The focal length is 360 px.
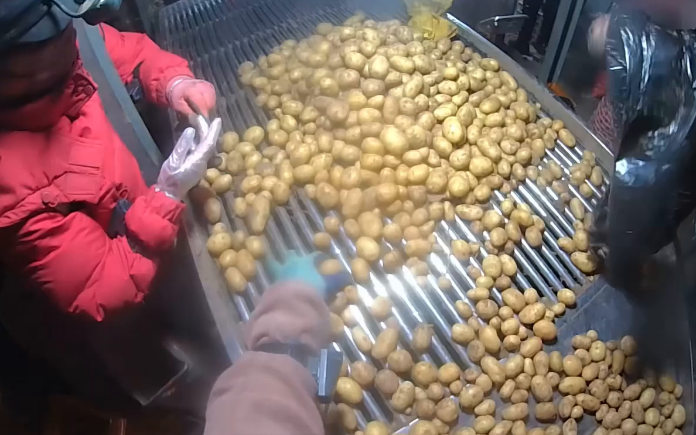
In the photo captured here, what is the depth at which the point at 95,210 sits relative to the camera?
0.47m

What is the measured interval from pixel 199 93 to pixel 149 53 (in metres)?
0.22

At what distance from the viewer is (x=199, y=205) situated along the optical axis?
0.74 metres

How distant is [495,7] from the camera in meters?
1.89

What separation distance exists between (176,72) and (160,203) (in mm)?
257

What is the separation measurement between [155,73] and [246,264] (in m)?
0.41

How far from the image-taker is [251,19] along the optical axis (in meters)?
1.20

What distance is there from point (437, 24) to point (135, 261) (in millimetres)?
1021

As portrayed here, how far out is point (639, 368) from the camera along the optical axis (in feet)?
1.62

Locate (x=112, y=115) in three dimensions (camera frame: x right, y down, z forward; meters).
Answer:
(-0.426, -0.180, 0.523)

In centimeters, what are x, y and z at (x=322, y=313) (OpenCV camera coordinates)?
(-3.7, 13.3, 48.7)

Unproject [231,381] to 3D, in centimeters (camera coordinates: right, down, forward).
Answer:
(-13.0, 16.9, 34.0)

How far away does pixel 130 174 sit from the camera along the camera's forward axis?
0.55 metres

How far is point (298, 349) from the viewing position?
1.399ft

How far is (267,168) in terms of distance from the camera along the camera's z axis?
0.79 m

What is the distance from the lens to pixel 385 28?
0.85m

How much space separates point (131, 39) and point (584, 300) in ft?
3.56
